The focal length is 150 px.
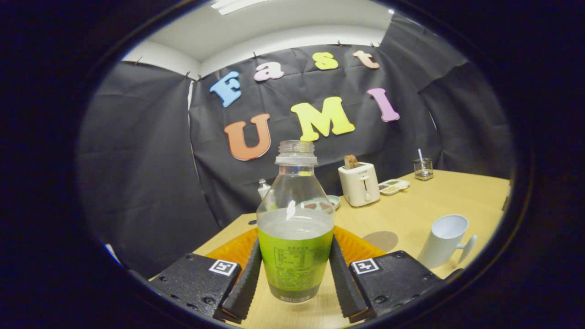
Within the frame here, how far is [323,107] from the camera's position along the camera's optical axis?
84.1 centimetres

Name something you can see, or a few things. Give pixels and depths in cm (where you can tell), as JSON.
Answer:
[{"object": "white cup", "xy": [443, 240]}, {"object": "uncapped bottle", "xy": [295, 238], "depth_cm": 9.0}, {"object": "desk", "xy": [438, 201]}, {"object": "orange coaster", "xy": [233, 249], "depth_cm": 9.2}]

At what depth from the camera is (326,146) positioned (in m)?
0.830

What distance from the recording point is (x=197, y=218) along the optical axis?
0.675m

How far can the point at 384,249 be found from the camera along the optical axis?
0.740 feet

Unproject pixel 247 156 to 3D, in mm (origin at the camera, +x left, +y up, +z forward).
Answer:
(296, 76, 852)

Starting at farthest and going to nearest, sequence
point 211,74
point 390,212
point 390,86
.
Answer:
point 211,74 > point 390,86 > point 390,212

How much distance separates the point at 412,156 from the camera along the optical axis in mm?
762

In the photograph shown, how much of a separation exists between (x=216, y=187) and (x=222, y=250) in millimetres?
881

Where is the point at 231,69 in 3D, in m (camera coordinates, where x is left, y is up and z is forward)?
(0.566, 0.972, 0.886)

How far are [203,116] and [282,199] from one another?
43.38 inches

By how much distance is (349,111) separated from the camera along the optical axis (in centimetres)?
82.2

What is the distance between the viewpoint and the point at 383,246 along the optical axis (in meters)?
0.238

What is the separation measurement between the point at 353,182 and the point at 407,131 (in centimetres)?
69.4

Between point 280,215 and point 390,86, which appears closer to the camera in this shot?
point 280,215

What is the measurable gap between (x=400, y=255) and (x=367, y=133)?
87.5 centimetres

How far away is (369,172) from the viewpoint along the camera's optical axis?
49.4cm
